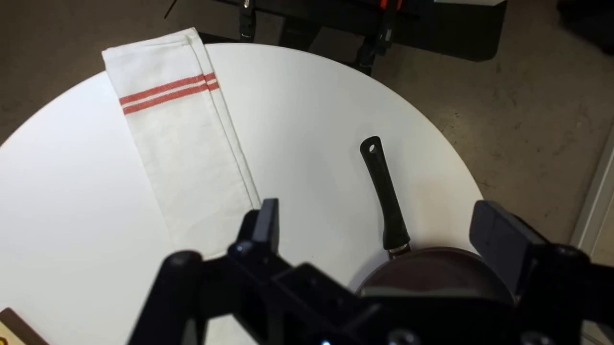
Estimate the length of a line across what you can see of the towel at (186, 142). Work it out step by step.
Actual size ≈ 13.8 cm
Endpoints: (142, 160), (232, 125)
Size in the image = √((232 - 142)² + (160 - 125)²) = 97 px
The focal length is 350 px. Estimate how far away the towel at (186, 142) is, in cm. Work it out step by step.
Distance = focal length · actual size / size in the image = 350 · 13.8 / 97 = 49.8 cm
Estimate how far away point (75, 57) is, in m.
1.250
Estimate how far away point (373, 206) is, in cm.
56.2
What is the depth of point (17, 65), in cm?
122.5
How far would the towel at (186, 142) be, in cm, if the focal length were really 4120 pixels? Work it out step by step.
Distance = focal length · actual size / size in the image = 4120 · 13.8 / 97 = 586.1 cm
